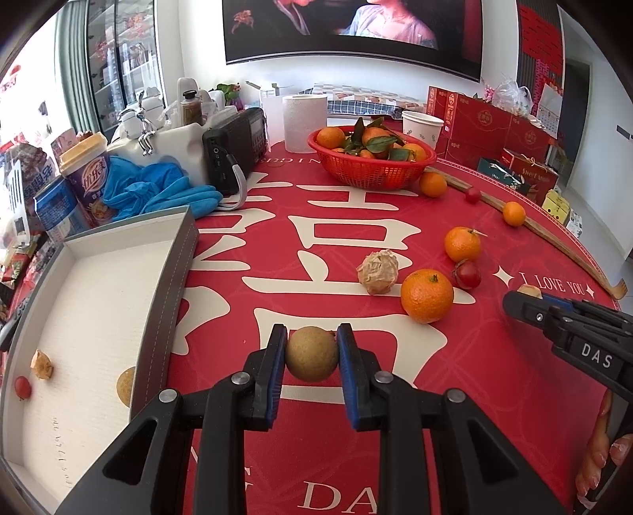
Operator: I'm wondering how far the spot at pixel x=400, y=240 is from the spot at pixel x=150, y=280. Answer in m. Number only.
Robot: 0.229
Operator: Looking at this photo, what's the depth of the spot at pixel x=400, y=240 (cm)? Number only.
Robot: 21.3
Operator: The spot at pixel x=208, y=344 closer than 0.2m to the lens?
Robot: yes
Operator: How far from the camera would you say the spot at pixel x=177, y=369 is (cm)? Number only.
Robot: 13.2
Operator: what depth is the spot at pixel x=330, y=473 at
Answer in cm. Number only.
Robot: 9.2
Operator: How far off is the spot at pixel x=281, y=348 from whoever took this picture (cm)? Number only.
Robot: 10.0
